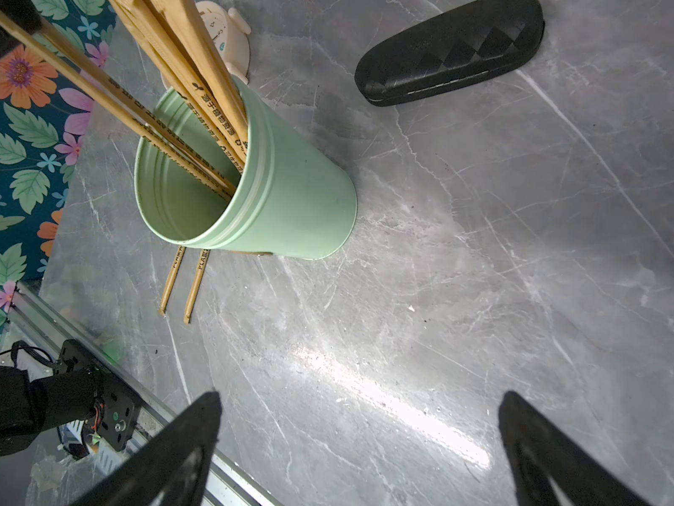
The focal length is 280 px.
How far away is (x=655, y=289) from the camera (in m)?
0.195

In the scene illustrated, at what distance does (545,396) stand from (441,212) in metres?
0.161

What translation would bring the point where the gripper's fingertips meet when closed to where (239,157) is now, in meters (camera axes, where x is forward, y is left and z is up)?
(0.082, 0.065, 0.104)

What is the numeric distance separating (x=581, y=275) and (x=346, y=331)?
20.6 cm

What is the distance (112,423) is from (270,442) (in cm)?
26.0

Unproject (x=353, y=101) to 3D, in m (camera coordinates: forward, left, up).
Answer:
(0.313, -0.019, 0.158)

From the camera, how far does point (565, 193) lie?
0.223 meters

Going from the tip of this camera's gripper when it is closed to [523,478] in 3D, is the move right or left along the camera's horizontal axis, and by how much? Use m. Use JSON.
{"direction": "right", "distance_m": 0.047}

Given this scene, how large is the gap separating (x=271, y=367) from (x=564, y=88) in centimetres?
37.9

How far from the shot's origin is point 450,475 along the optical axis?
241 mm

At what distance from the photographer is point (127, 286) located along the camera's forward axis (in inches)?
17.65

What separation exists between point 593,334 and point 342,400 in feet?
0.724

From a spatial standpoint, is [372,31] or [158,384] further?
[158,384]

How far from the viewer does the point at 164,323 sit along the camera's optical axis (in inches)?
16.01

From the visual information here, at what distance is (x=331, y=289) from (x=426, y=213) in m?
0.122

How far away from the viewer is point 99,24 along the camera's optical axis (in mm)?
555

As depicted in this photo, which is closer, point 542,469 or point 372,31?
point 542,469

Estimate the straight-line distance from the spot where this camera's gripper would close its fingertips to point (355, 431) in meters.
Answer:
0.216

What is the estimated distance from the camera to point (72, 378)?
0.422 m

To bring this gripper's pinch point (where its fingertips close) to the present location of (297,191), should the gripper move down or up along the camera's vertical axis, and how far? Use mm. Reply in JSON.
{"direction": "up", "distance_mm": 89}

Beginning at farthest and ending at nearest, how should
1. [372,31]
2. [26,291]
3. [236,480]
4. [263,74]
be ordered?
[26,291]
[263,74]
[236,480]
[372,31]

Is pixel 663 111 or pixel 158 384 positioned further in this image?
pixel 158 384

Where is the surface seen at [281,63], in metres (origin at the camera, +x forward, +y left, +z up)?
(0.361, 0.070, 0.225)

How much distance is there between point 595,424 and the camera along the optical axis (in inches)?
8.03

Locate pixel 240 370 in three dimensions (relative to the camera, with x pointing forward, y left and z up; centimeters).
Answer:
(34.4, 11.2, -13.0)

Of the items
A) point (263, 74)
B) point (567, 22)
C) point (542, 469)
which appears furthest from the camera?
point (263, 74)

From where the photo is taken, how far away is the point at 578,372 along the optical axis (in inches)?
8.29
